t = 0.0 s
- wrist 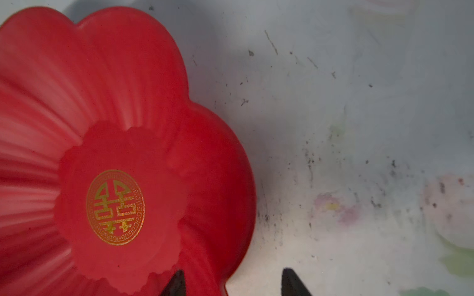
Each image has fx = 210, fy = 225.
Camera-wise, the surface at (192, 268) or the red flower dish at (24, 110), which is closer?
The surface at (192, 268)
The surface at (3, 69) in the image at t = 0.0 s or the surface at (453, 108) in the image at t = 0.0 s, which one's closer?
The surface at (453, 108) in the image at t = 0.0 s
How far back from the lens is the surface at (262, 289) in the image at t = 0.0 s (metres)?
0.146 m
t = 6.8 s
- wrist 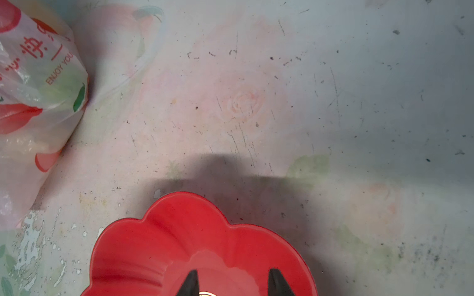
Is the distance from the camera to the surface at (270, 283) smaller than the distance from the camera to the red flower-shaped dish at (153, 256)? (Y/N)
Y
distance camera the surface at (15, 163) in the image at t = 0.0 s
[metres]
0.167 m
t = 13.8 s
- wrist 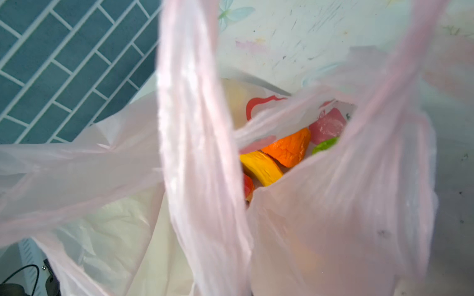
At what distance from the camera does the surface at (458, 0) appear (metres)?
0.296 m
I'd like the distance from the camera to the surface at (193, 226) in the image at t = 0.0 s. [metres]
0.138 m
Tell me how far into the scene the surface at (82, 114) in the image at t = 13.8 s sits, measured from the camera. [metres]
0.462 m
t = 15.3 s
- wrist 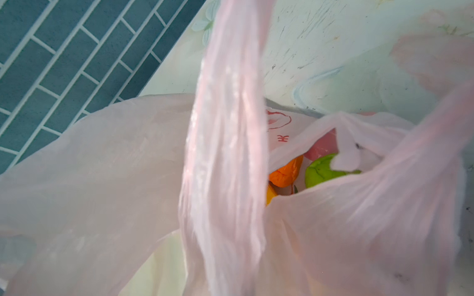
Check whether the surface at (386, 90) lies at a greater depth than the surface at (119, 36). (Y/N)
N
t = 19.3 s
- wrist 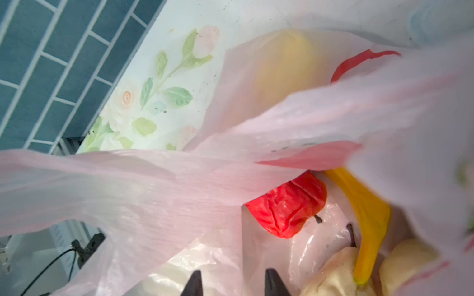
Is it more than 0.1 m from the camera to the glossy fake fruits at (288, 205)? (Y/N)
Y
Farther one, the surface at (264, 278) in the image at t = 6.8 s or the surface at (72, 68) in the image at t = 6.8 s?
The surface at (72, 68) in the image at t = 6.8 s
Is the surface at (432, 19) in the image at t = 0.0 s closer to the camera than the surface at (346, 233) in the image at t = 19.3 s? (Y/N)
Y
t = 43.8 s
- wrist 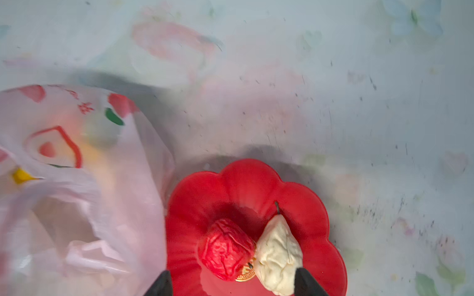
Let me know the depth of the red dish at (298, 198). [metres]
0.289 m
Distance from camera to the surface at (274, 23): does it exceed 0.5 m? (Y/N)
N
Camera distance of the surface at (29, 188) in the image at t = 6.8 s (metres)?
0.273 m
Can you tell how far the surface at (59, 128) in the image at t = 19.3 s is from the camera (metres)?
0.403 m
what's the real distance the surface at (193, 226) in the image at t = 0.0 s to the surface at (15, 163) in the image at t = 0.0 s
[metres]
0.160 m
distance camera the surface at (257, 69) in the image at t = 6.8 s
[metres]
0.229 m
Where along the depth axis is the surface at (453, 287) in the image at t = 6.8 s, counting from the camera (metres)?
0.158 m
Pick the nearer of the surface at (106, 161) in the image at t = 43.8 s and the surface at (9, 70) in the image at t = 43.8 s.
The surface at (106, 161) in the image at t = 43.8 s
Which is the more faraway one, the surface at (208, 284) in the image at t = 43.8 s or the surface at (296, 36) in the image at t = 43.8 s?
The surface at (296, 36) in the image at t = 43.8 s
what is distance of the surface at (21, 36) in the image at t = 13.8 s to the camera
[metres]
0.342 m
